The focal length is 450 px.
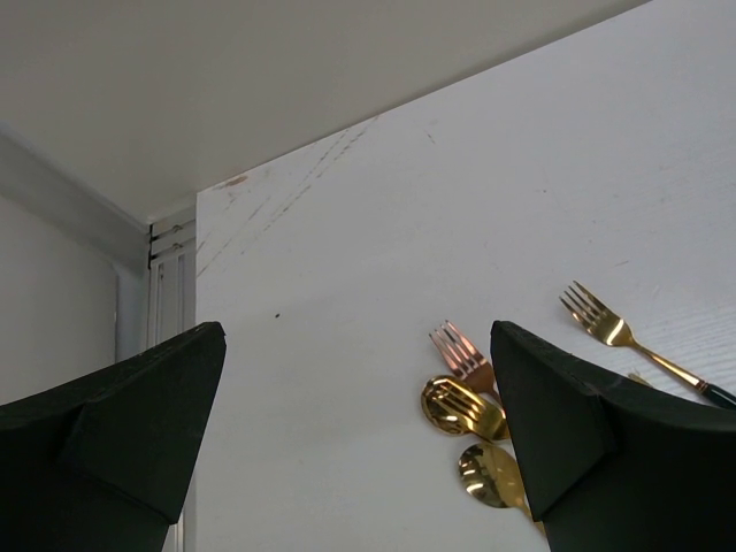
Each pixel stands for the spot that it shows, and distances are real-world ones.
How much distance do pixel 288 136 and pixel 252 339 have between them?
9.60 inches

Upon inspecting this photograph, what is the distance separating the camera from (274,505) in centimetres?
36.0

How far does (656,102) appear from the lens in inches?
16.17

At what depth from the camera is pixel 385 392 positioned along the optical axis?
0.372 meters

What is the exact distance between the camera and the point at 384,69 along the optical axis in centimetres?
47.9

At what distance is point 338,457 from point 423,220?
0.228m

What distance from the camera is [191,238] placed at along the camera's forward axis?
0.562m

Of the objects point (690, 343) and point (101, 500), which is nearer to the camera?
point (101, 500)

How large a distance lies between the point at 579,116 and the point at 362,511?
1.322 feet

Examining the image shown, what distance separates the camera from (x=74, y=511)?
0.077 m

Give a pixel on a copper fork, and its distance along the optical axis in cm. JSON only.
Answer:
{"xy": [462, 351], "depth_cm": 36.1}

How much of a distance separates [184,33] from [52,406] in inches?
16.74

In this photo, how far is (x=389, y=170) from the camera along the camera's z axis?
0.482 meters

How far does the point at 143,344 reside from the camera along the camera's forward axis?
0.517m

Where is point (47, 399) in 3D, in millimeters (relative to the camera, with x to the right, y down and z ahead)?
(-62, 23, 86)

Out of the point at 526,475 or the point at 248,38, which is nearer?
the point at 526,475

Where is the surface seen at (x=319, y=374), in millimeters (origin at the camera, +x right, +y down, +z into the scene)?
(-46, 81, 400)

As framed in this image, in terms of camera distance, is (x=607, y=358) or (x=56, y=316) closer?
(x=607, y=358)
